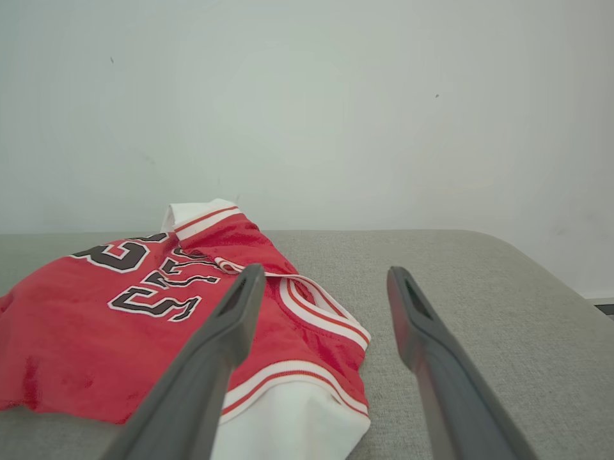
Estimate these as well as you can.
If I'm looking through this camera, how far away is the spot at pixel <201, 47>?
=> 0.556 meters
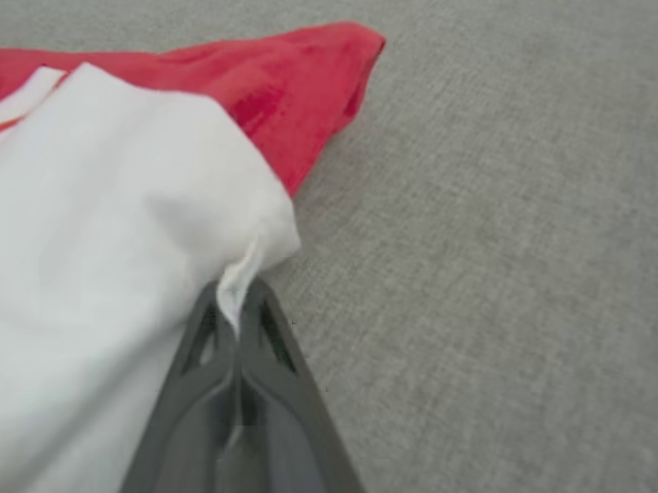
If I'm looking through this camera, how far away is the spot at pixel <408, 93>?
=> 0.165 meters
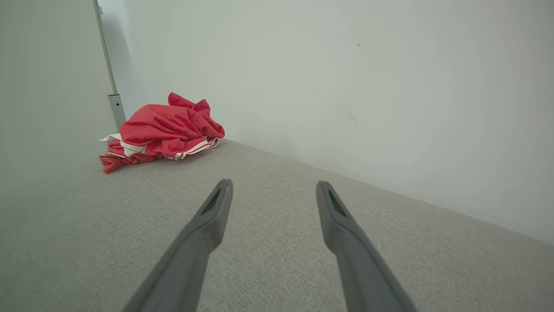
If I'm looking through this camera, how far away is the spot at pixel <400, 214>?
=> 0.277 meters
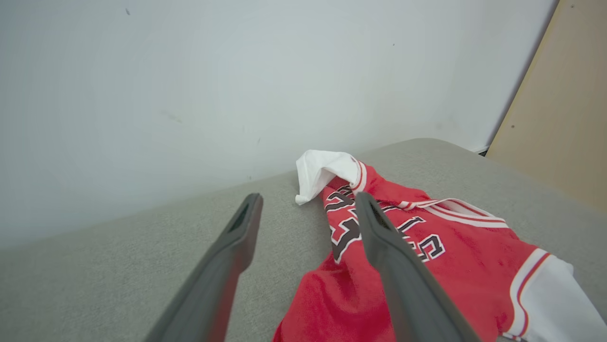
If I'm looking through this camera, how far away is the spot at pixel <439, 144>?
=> 0.595 meters
